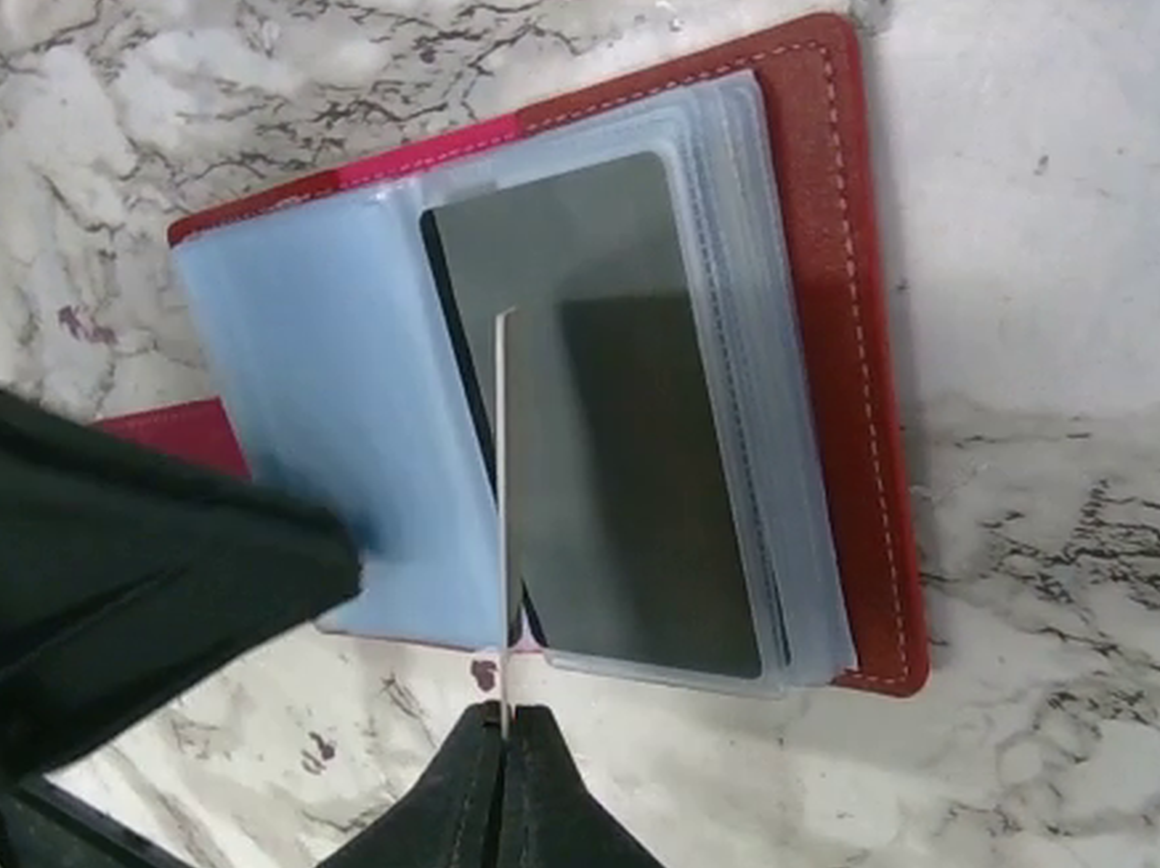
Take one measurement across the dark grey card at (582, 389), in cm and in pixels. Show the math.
True size ≈ 8.4 cm
Endpoints: (542, 181), (635, 661)
Apparent size = √((635 - 542)² + (661 - 181)²) = 489 px
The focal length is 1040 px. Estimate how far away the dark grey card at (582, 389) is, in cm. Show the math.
Distance = focal length × true size / apparent size = 1040 × 8.4 / 489 = 17.9 cm
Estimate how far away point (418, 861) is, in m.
0.089
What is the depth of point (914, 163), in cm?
14.4
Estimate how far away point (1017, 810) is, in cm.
17.8
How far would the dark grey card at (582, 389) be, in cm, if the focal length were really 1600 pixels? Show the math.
Distance = focal length × true size / apparent size = 1600 × 8.4 / 489 = 27.5 cm
